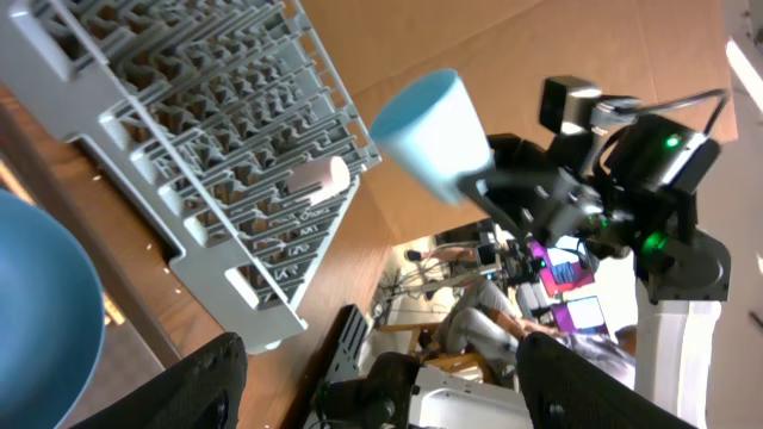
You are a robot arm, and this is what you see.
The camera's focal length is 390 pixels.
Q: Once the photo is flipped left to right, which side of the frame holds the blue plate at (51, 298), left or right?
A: Right
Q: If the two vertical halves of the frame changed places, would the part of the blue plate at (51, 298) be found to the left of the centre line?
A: No
